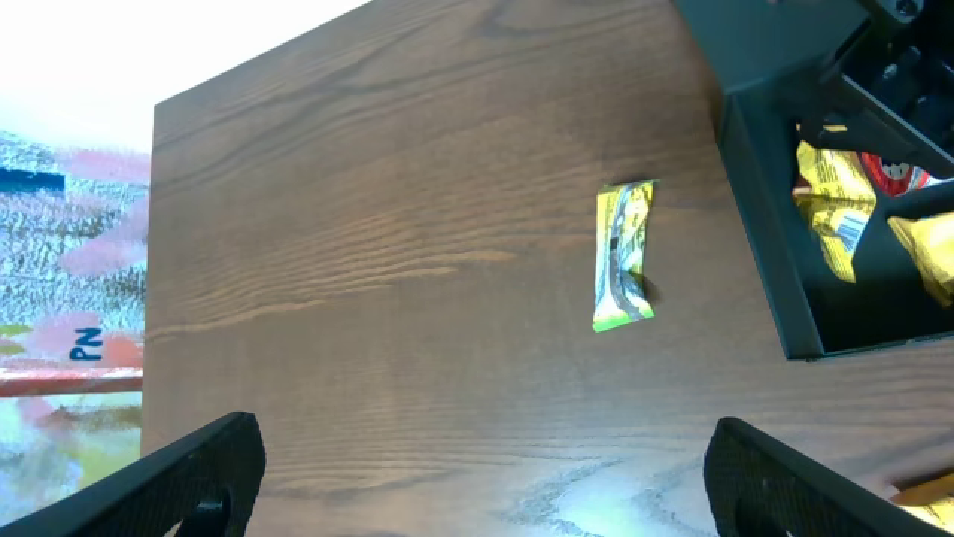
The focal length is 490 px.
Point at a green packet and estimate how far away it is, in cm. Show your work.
Location: (623, 200)
Opposite edges: (623, 324), (625, 186)
Size in pixels = sqrt((625 - 623)^2 + (324 - 186)^2) = 138 px
Real size ≈ 11.0 cm
Depth = focal length * real size / size in pixels = 490 * 11.0 / 138 = 39.1 cm
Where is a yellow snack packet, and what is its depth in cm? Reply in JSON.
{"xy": [832, 194], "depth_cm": 34.0}
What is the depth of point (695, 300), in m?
0.38
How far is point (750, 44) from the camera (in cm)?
33.9
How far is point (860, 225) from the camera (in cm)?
32.4
